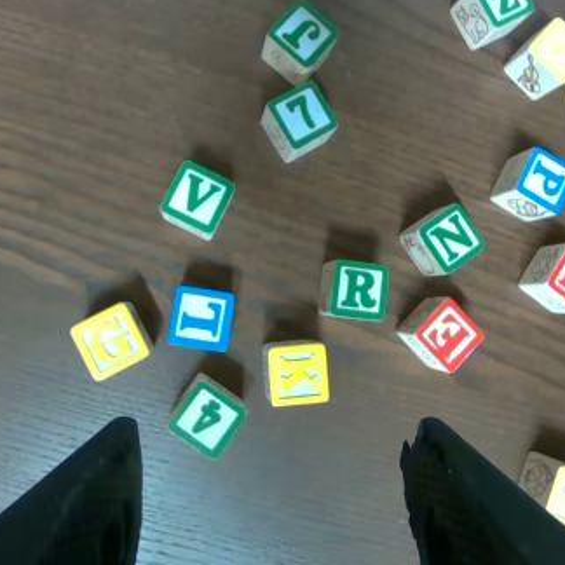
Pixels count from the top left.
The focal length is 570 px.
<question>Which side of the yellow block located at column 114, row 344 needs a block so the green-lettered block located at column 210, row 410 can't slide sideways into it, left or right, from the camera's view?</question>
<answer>Right.</answer>
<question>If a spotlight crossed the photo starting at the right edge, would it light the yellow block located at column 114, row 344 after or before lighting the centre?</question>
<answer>After.</answer>
